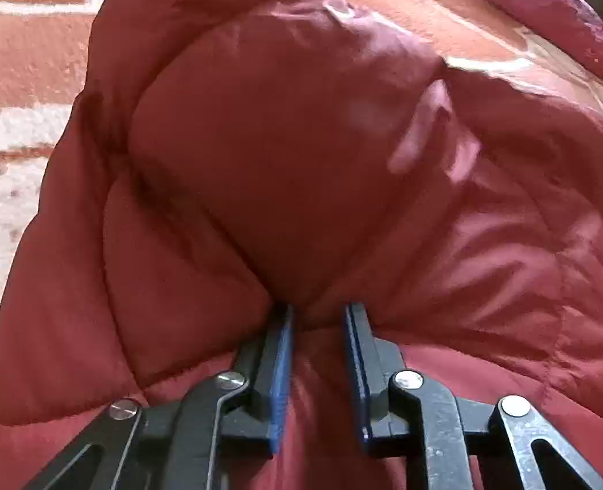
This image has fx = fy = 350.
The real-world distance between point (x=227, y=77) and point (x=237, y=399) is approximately 3.3 inches.
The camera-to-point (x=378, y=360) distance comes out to 3.1 inches.
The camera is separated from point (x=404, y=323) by 4.1 inches.
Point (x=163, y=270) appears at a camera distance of 3.8 inches.
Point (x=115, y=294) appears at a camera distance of 3.7 inches.
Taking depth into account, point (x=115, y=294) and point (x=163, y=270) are 0.7 inches apart.
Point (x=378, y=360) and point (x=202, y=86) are 3.4 inches apart.
